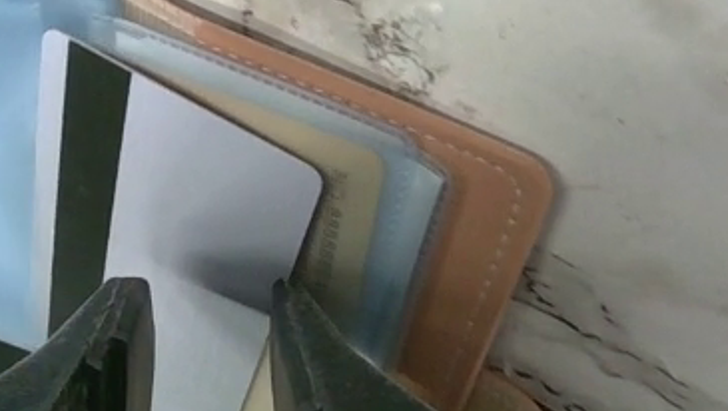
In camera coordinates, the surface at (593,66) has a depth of 0.111 metres.
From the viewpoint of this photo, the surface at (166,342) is 0.170 metres away.
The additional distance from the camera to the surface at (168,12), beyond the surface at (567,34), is 0.028 metres.
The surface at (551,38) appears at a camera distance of 0.112 metres.
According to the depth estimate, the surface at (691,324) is 0.123 metres from the camera.
